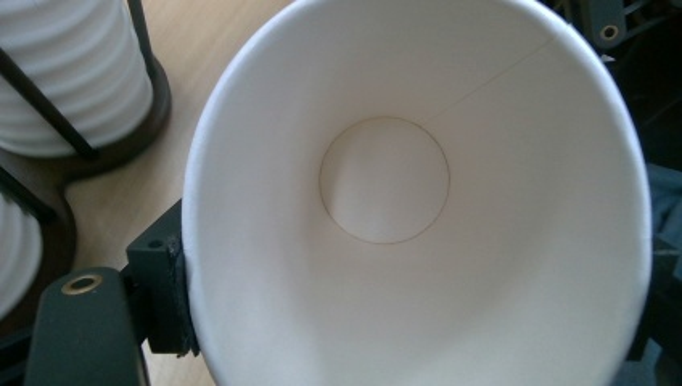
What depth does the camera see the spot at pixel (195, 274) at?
6.6 cm.
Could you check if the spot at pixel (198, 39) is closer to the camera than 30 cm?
Yes.
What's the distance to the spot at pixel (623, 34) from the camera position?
11.9 cm.
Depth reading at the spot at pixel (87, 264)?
17.4 cm.
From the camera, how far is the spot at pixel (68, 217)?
17.5 cm.
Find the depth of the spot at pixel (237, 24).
26.7 cm.
